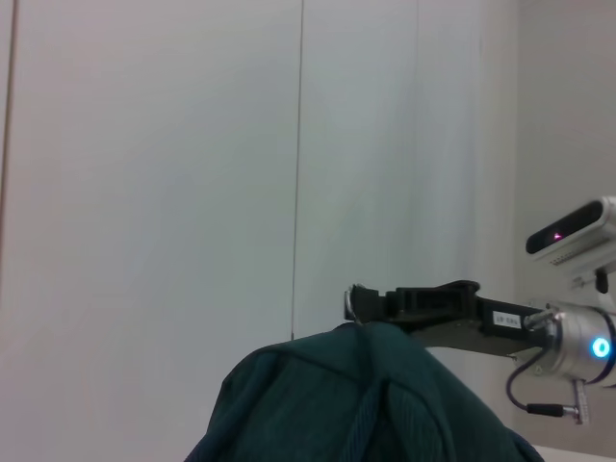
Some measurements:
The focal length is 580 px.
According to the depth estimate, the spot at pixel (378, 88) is 911 mm from the camera.
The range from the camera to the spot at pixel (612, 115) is 1516 mm.
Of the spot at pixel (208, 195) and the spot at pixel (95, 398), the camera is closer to the spot at pixel (95, 398).
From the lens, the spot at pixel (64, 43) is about 462 mm away.
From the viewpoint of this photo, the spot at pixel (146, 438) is 539 mm away.
